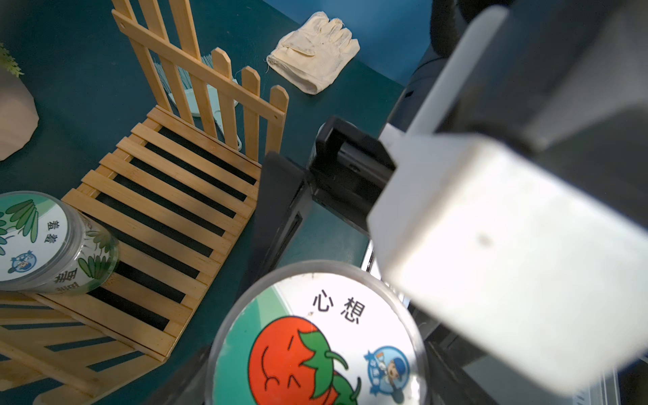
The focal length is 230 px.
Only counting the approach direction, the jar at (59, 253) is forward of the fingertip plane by 10 centimetres.
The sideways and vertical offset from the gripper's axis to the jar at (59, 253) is 23 centimetres to the left and 3 centimetres down.
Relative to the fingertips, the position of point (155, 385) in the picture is lower.
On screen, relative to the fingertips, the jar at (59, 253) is higher.
